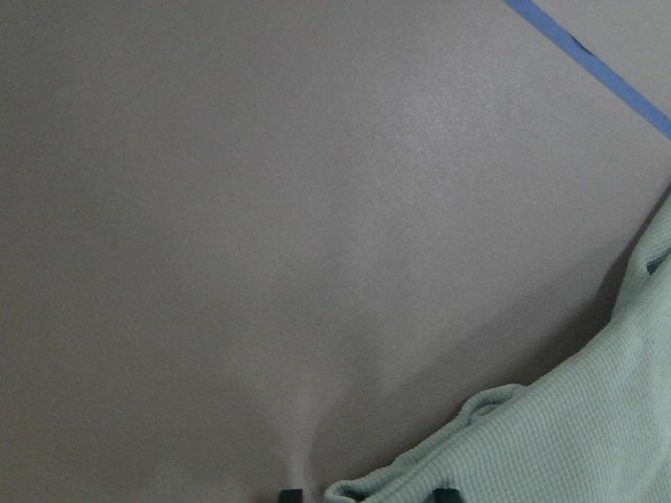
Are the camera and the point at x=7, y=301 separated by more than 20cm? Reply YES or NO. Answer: NO
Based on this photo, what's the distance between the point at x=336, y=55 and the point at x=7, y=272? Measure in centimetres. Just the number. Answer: 12.8
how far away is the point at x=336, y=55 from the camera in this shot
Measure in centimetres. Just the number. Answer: 17.9
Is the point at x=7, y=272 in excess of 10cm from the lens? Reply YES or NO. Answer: YES
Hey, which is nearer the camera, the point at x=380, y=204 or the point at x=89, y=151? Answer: point at x=89, y=151
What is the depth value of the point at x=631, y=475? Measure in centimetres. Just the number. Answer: 19.3
